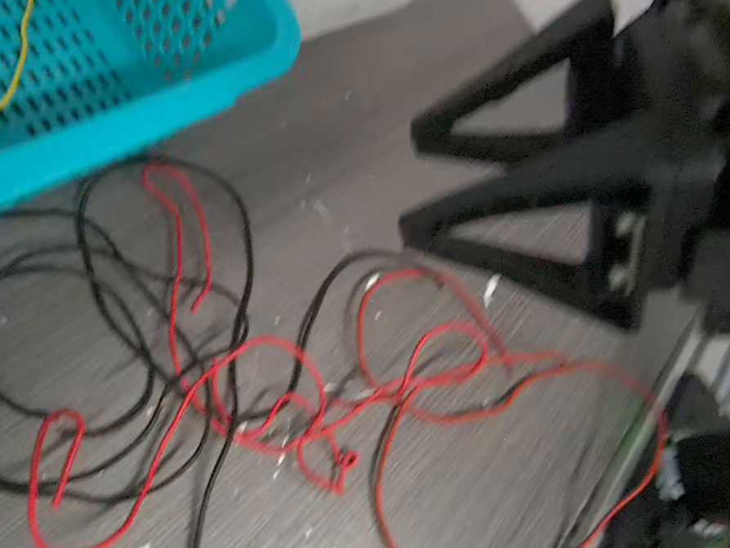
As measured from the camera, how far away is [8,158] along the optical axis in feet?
0.575

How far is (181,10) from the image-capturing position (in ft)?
0.980

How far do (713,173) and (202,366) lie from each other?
0.784 feet

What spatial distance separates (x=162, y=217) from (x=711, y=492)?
0.428m

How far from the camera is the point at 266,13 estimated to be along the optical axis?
27.1 cm

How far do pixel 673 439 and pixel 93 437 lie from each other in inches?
17.57

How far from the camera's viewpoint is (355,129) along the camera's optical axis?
0.429 m

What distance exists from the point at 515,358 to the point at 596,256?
26.1 cm

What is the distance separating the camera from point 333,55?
1.461 ft

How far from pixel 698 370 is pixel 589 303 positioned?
1.421 ft

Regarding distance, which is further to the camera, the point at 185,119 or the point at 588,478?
the point at 588,478

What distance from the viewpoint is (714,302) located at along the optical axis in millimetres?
173

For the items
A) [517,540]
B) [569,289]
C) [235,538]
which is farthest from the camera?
[517,540]

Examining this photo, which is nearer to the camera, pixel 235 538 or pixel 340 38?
pixel 235 538

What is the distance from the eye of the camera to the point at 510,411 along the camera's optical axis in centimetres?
41.5

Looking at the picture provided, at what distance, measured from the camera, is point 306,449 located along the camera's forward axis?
31.5cm

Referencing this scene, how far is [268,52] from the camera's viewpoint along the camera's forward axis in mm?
259

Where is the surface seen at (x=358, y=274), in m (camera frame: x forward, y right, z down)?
(0.381, -0.007, 0.000)

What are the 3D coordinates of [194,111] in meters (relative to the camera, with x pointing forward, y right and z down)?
(0.226, -0.073, -0.065)

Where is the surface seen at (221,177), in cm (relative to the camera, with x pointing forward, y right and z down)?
(34.5, -9.4, -5.9)

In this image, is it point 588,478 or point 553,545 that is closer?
point 553,545

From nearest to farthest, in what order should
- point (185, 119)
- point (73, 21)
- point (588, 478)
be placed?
point (185, 119)
point (73, 21)
point (588, 478)

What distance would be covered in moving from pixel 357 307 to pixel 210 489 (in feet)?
0.487
